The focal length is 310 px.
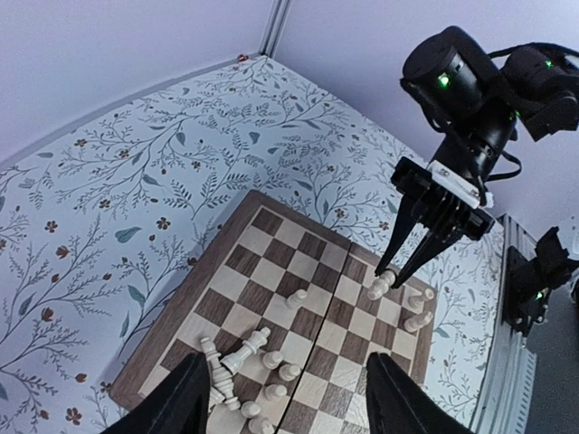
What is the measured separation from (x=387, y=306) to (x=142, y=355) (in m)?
0.269

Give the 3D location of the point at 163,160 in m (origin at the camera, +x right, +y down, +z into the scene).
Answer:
(-0.172, -0.072, 0.401)

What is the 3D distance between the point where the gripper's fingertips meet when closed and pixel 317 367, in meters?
0.207

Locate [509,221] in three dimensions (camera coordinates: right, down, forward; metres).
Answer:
(0.531, 0.022, 0.606)

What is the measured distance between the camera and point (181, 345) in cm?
25.0

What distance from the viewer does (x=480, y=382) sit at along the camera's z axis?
33.4 cm

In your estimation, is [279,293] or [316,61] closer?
[279,293]

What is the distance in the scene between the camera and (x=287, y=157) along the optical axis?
0.481 m

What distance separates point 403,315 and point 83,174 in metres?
0.444

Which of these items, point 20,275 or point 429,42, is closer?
point 429,42

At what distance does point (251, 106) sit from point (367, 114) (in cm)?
30.5

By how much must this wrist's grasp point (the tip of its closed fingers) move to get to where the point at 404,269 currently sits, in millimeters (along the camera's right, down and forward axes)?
(105, 0, 167)

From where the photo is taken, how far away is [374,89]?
2.131 feet

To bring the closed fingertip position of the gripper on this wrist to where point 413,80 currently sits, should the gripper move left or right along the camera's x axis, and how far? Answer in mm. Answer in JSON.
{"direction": "right", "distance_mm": 101}

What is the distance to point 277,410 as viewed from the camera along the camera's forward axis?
0.781ft

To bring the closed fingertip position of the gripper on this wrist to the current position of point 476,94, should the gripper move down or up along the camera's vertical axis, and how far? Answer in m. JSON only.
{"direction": "up", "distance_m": 0.150}

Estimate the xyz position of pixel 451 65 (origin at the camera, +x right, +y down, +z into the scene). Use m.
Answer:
(0.127, -0.114, 0.197)

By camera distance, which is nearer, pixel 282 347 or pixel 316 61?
pixel 282 347

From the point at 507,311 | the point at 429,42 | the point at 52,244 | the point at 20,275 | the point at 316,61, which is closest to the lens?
the point at 429,42

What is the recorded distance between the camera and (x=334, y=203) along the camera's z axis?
1.478ft

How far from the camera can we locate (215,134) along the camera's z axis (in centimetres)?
46.5

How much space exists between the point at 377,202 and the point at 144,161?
1.179 ft

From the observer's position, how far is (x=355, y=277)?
352mm

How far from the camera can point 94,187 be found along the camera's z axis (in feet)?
1.119

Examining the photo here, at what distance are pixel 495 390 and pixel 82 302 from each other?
547 mm

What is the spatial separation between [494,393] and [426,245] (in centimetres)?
31.0

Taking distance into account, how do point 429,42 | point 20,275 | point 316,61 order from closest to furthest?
point 429,42 → point 20,275 → point 316,61
